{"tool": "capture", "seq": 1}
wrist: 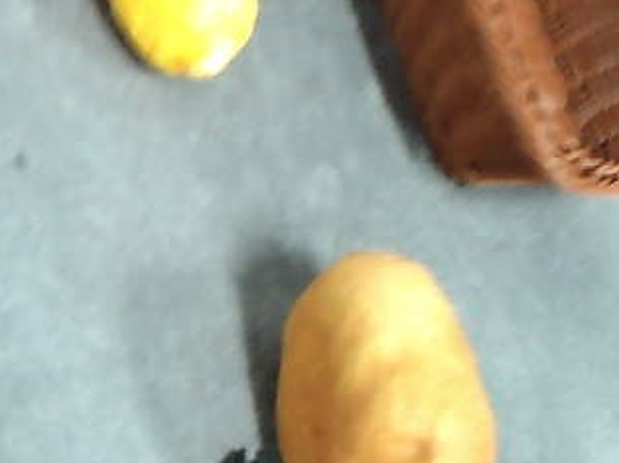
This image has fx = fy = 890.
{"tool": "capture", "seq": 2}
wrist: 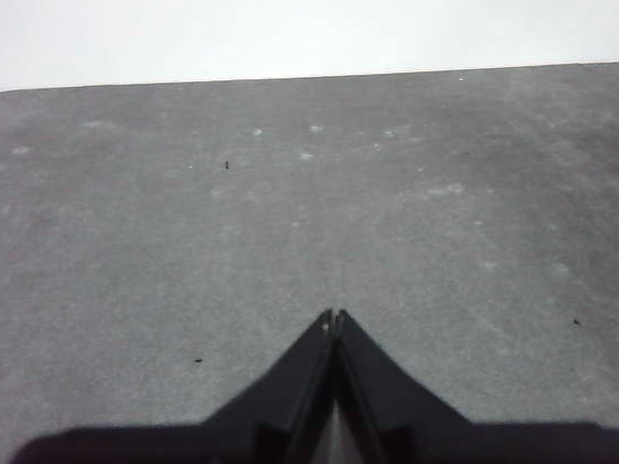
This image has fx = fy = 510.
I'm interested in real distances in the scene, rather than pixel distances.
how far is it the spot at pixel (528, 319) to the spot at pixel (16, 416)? The distance is about 0.276 metres.
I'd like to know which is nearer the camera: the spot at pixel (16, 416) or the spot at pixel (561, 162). The spot at pixel (16, 416), it seems.
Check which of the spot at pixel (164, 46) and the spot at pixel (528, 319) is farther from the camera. The spot at pixel (164, 46) is more distant.
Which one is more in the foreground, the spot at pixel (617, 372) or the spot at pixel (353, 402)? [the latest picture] That's the spot at pixel (353, 402).
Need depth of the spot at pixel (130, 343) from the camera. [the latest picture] Close to 0.292 metres.
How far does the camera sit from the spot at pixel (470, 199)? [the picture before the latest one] Roughly 0.407 metres.
